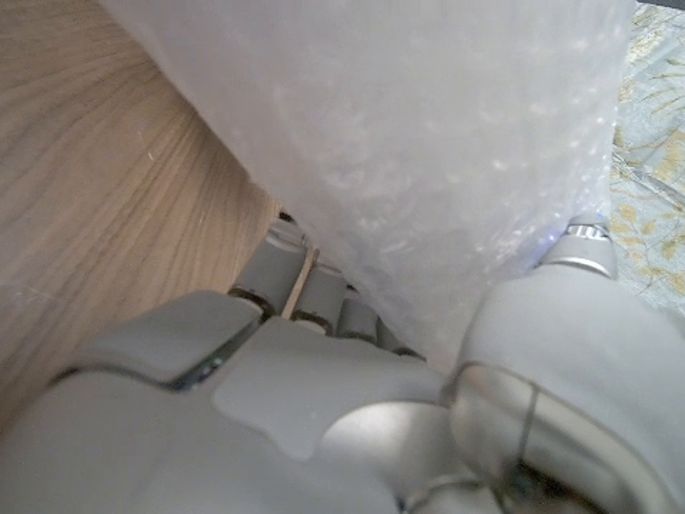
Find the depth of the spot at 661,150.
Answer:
49.4 centimeters.
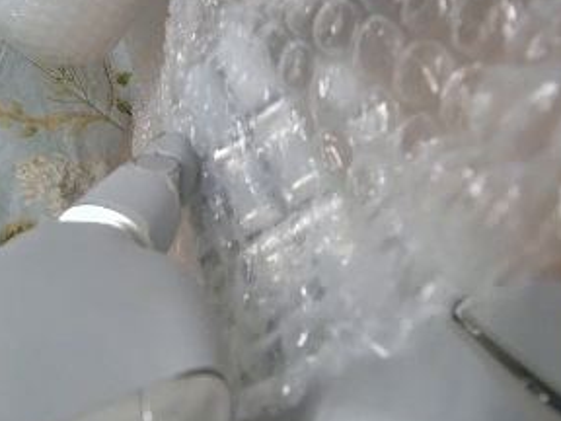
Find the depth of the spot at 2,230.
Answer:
47.7 centimeters.
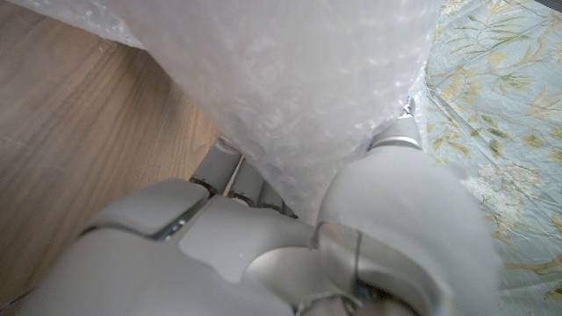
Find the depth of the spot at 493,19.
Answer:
56.8 centimeters.
